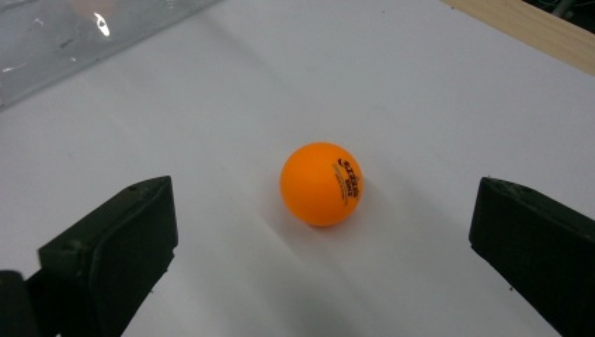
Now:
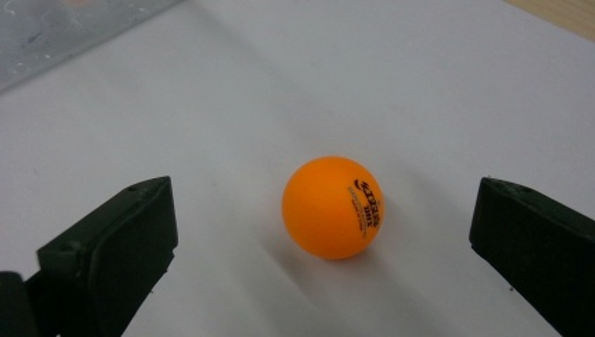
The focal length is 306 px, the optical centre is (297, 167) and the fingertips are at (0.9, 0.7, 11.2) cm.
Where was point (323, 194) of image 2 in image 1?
[312, 170]
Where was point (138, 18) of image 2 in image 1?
[156, 28]
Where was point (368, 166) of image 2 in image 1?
[351, 151]
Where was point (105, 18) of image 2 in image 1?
[127, 28]
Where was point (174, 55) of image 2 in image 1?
[187, 60]
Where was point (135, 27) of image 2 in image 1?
[153, 36]
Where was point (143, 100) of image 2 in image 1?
[160, 98]
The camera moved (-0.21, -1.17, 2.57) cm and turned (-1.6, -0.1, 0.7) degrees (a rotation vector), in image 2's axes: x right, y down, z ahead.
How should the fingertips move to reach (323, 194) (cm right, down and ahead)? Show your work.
Match in image 1: (312, 170)
Lens distortion: small
With the camera's turn undone = (312, 170) rotated by (1.6, 0.1, -0.7) degrees = (313, 161)
Disparity in y = 161 − 194 = -33 px
Pixels from centre = 161 − 167 = -6 px
Depth = (focal length × move down − pixels from centre × move ahead) / disparity = (306 × (-1.17) − (-6) × 2.57) / (-33) = (-358.02 − (-15.42)) / (-33) = -342.6 / (-33) = 10.4 cm
Right of the camera = (x − centre x) × depth / focal length = (323 − 297) × 10.4 / 306 = 0.9 cm
Down from the camera = (y − centre y) × depth / focal length = (194 − 167) × 10.4 / 306 = 0.9 cm
Offset = (right, down, depth) − fingertips = (0.9, 0.9, 10.4) − (0.9, 0.7, 11.2) = (0.0, 0.2, -0.8) cm
If I closed now, would that point be between the fingertips? yes
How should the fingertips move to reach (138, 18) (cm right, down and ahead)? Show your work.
Match in image 1: (156, 28)
Lens distortion: small
With the camera's turn undone = (156, 28) rotated by (1.6, 0.1, -0.7) degrees = (153, 19)
Disparity in x = 153 − 138 = 15 px
Pixels from centre = 153 − 297 = -144 px
Depth = (focal length × move right − pixels from centre × move ahead) / disparity = (306 × (-0.21) − (-144) × 2.57) / 15 = (-64.26 − (-370.08)) / 15 = 305.82 / 15 = 20.4 cm
Right of the camera = (x − centre x) × depth / focal length = (138 − 297) × 20.4 / 306 = -10.6 cm
Down from the camera = (y − centre y) × depth / focal length = (18 − 167) × 20.4 / 306 = -9.9 cm
Offset = (right, down, depth) − fingertips = (-10.6, -9.9, 20.4) − (0.9, 0.7, 11.2) = (-11.5, -10.6, 9.2) cm
If I closed now, would that point be between the fingertips? no
